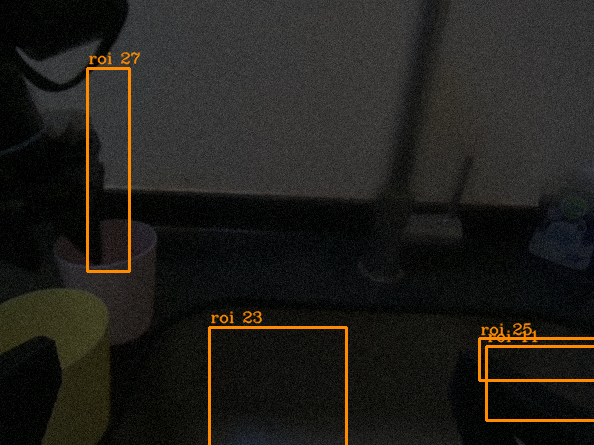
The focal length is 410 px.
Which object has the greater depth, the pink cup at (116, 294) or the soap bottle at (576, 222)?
soap bottle
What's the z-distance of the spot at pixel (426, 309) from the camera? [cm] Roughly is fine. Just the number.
40
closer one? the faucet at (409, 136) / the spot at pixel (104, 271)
spot at pixel (104, 271)
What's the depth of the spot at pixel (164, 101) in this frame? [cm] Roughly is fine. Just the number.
44
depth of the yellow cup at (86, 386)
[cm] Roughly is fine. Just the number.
21
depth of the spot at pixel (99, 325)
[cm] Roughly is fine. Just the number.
23
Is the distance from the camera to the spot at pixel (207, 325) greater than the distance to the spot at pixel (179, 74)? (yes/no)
no
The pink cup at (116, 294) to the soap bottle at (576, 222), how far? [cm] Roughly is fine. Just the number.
47
